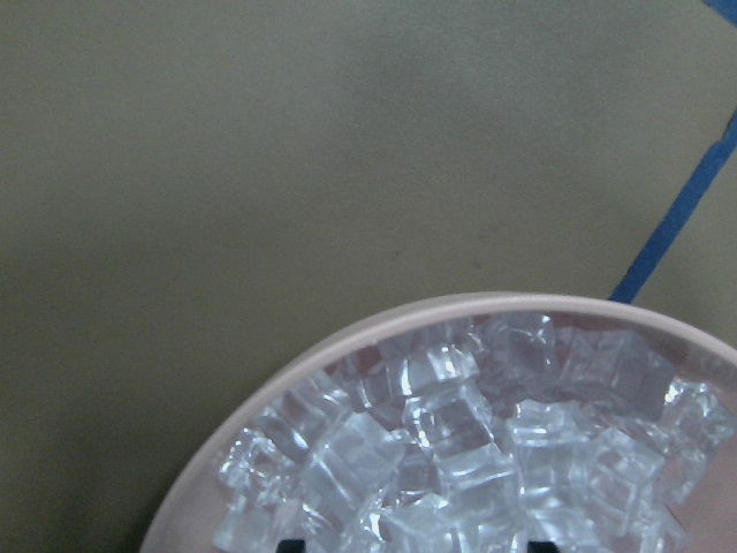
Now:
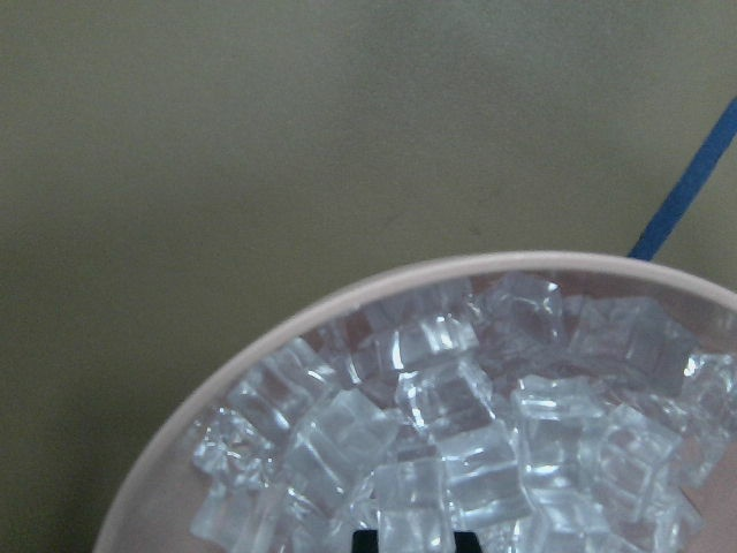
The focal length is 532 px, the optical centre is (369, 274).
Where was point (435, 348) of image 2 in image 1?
[441, 376]
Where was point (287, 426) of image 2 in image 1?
[305, 446]
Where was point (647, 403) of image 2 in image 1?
[633, 426]
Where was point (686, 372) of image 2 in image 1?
[667, 398]
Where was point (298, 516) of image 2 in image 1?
[312, 530]
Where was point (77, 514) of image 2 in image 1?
[97, 529]
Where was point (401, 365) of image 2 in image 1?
[409, 392]
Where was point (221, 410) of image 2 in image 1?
[245, 430]
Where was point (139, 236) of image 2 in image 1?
[164, 268]
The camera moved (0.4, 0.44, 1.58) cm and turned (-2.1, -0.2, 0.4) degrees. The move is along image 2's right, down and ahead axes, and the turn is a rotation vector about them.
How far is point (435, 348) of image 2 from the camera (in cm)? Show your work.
Match in image 1: (441, 376)
Lens distortion: small
Corrected for the turn = (441, 376) rotated by (2.1, 0.2, -0.4) degrees = (443, 355)
Parallax in x = 443 − 435 = 8 px, too small to triangulate
Estimated depth ≈ 17.1 cm
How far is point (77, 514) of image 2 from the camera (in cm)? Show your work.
Match in image 1: (97, 529)
Lens distortion: small
Corrected for the turn = (97, 529) rotated by (2.1, 0.2, -0.4) degrees = (106, 507)
Parallax in x = 106 − 77 = 29 px
Pixels from centre = 106 − 369 = -263 px
Depth = (focal length × move right − pixels from centre × move ahead) ÷ parallax = (532 × 0.4 − (-263) × 1.58) ÷ 29 = (212.8 − (-415.54)) ÷ 29 = 628.34 ÷ 29 = 21.7 cm
